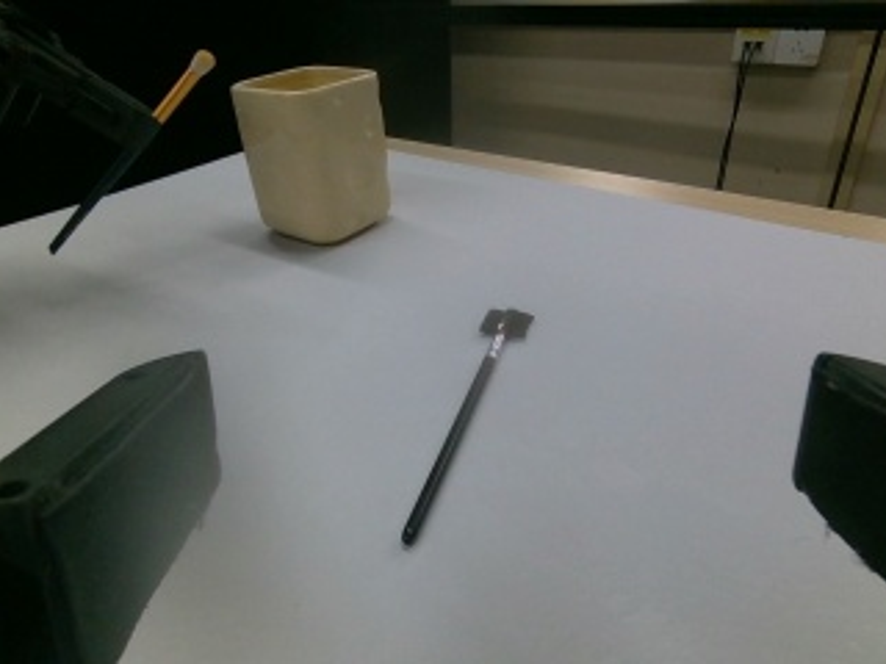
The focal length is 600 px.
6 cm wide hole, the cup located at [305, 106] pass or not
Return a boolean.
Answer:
False
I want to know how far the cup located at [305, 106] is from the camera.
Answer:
The cup located at [305, 106] sits about 38.3 cm away.
